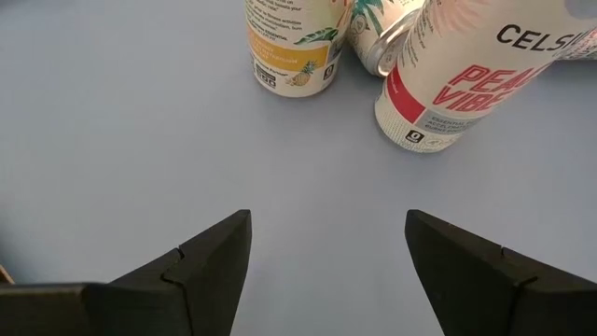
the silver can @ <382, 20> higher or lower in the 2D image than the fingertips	Higher.
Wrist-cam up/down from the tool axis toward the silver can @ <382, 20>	Up.
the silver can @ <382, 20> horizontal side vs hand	Right.
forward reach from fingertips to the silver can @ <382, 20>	4 in.
